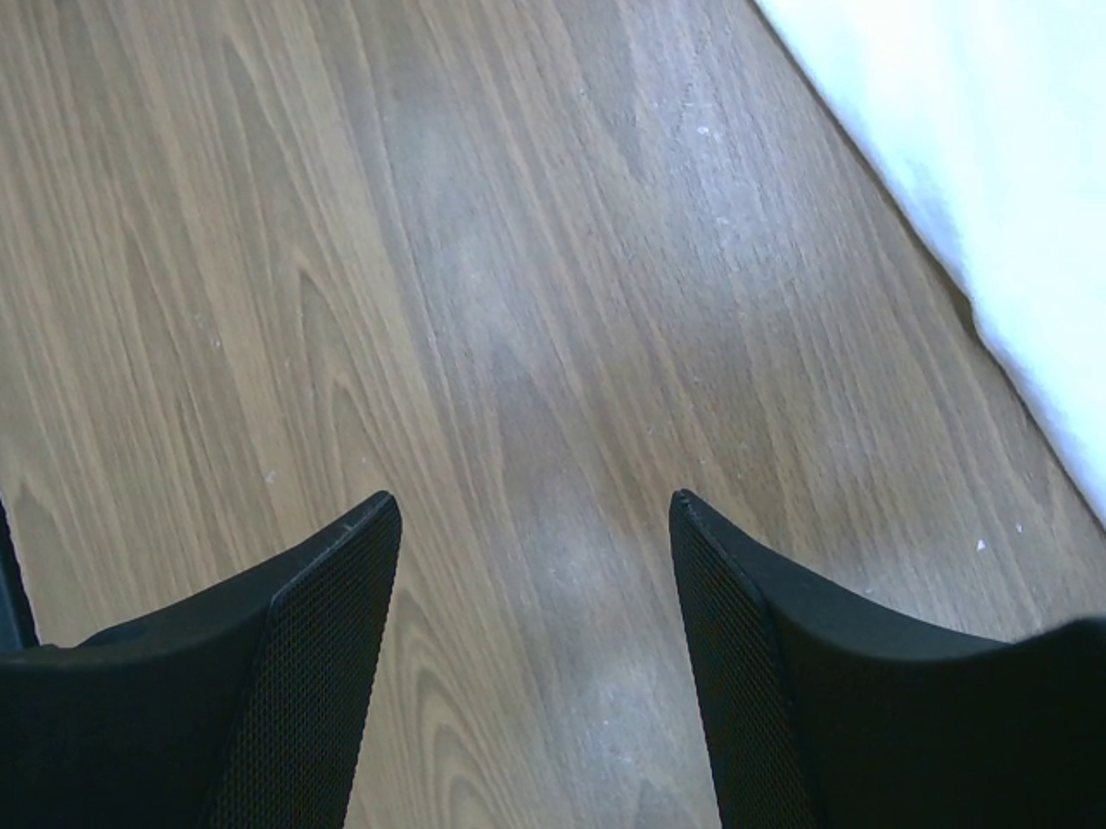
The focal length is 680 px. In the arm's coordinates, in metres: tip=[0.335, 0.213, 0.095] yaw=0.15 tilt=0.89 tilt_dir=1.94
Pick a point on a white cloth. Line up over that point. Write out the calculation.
White cloth: at (970, 99)
Spot straight below the gripper: (603, 474)
Gap right in the image ≈ 0.108 m
Gap up in the image ≈ 0.105 m
Image right, in the arm's axes = (cos(yaw), sin(yaw)) = (cos(0.15), sin(0.15)) = (0.989, 0.149)
Image up, in the arm's axes = (-sin(yaw), cos(yaw)) = (-0.149, 0.989)
Move = gap right × image right + gap up × image up = 0.108 × (0.989, 0.149) + 0.105 × (-0.149, 0.989) = (0.091, 0.120) m
Goal = tip + move = (0.335, 0.213) + (0.091, 0.120) = (0.426, 0.333) m
Distance to move = √(0.091² + 0.120²) = 0.151 m
Lined up before moving (within 0.02 m)? 0.151 ≥ 0.02, so no
